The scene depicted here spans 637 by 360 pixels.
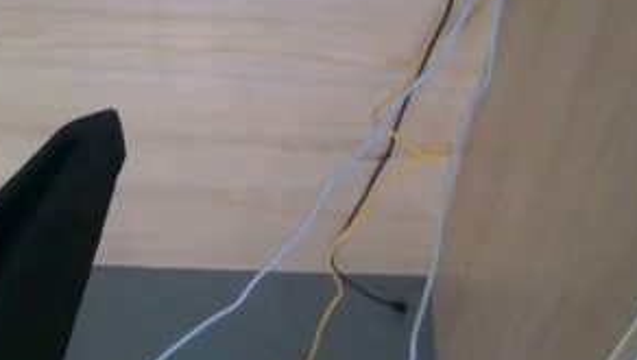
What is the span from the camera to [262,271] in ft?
3.999

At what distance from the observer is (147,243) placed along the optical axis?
1191 millimetres

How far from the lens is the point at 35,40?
894mm

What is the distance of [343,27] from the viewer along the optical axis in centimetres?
85.2

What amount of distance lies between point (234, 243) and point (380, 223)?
242mm

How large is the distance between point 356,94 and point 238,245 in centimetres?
37.9

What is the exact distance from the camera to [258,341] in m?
1.151

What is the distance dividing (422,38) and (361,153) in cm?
20.7

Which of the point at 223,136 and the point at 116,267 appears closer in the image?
the point at 223,136

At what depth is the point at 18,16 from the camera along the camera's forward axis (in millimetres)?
870

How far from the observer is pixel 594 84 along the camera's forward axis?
1.828ft

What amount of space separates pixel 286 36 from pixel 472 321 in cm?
43.4

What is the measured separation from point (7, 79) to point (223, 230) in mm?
390

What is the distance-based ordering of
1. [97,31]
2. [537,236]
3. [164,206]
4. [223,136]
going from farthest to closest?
[164,206], [223,136], [97,31], [537,236]

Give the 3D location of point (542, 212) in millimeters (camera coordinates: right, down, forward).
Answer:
(209, 32, 671)

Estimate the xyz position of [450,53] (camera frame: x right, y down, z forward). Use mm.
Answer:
(157, -151, 859)

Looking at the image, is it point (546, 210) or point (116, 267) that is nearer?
point (546, 210)

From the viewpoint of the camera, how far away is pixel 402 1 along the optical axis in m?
0.821

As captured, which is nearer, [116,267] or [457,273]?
[457,273]

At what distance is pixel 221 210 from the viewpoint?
1118mm

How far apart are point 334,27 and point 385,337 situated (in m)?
0.535

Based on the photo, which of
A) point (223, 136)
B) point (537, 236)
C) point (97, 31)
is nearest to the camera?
point (537, 236)

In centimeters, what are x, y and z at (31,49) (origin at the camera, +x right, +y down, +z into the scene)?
(-35.9, -16.3, 90.6)
